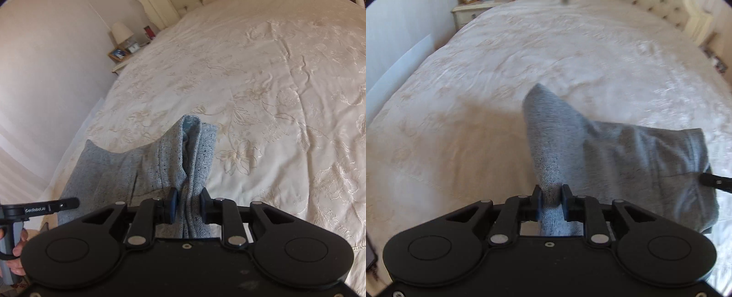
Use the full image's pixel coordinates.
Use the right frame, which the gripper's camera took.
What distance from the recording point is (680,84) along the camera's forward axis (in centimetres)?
49.5

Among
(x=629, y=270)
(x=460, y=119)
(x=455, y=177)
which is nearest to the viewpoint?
(x=629, y=270)

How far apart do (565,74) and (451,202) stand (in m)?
0.373

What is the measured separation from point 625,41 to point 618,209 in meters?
0.784

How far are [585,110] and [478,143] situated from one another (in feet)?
0.722

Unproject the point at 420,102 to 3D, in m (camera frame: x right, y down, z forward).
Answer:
(-0.313, -0.109, 0.307)

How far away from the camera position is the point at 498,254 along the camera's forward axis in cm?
5.1

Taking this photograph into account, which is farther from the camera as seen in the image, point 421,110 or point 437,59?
point 437,59

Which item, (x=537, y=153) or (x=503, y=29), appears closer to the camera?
(x=537, y=153)

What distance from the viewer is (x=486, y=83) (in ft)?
1.163

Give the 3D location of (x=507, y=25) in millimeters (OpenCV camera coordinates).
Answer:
(-180, -501, 543)

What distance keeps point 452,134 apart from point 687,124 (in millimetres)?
596

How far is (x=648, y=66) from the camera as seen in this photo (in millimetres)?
509

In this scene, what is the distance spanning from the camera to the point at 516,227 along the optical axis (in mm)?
69

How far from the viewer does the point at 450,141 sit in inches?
10.70

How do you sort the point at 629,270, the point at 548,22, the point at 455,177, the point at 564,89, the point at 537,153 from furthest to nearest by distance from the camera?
the point at 548,22 > the point at 564,89 > the point at 455,177 > the point at 537,153 > the point at 629,270

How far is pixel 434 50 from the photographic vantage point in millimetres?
1017

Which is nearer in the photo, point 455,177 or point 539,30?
point 455,177

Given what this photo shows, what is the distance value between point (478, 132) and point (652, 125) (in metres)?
0.379

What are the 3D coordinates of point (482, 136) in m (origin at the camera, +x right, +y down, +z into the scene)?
(-0.123, -0.022, 0.286)

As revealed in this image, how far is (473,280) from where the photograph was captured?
3.7 cm

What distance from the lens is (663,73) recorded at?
50.9 centimetres

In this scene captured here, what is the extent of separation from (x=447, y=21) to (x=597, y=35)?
1.411 metres
